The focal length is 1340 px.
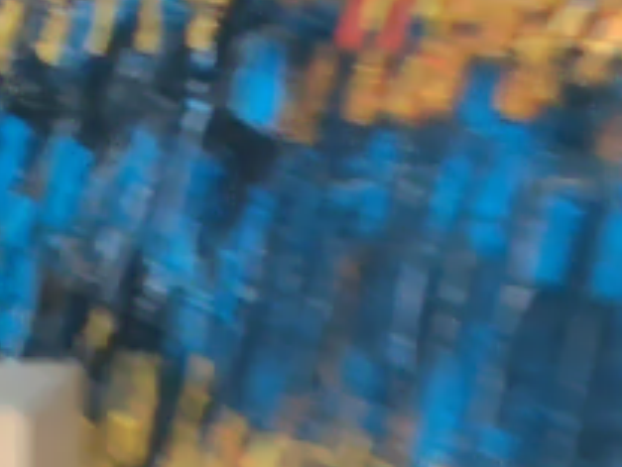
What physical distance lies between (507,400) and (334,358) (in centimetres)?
4.3

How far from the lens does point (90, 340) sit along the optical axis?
1.093 ft

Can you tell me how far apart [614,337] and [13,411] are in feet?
0.473

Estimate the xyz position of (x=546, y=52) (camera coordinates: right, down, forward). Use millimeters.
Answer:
(56, -43, 322)

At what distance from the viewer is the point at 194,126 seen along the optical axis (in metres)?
0.328

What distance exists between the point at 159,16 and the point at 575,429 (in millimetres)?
142

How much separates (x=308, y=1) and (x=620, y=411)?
0.407 feet

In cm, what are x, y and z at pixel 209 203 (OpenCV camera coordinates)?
(-2.5, -0.7, 32.9)

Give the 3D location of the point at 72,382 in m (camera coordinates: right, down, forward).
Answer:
(-0.058, 0.036, 0.325)

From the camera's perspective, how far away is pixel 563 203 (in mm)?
326

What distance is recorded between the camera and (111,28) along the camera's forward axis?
12.85 inches

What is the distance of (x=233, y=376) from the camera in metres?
0.332

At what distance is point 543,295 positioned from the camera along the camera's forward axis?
1.076 feet

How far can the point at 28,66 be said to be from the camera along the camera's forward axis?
328 mm

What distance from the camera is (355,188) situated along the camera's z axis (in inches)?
12.89

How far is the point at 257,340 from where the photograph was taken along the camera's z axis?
0.331 meters

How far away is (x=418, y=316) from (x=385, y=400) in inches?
0.87

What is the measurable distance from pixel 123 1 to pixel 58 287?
7.3 cm
